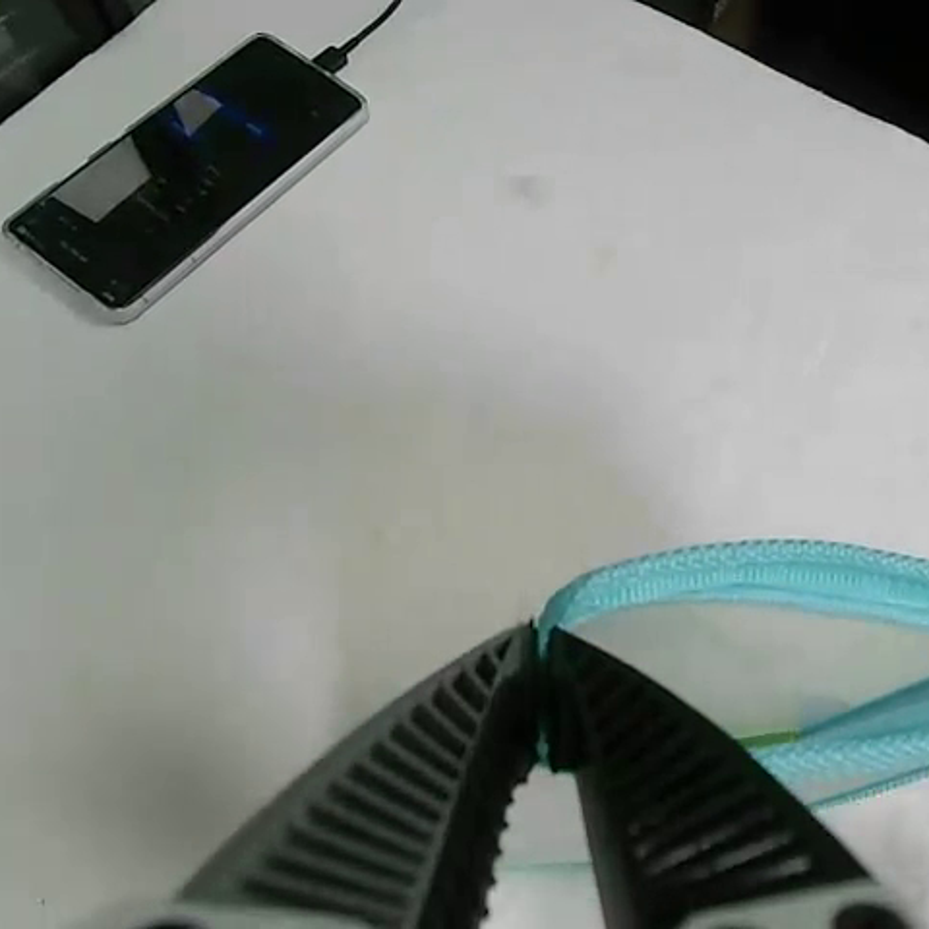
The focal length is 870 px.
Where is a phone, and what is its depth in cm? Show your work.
Location: (180, 163)
Edges: (61, 276), (324, 66)
Size in pixels = √((324 − 61)² + (276 − 66)²) = 337 px
Real size ≈ 15.3 cm
Depth = focal length × real size ÷ size in pixels = 870 × 15.3 ÷ 337 = 39.5 cm
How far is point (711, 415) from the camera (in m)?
0.366
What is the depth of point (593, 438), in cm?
36.2
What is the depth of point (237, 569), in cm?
34.1
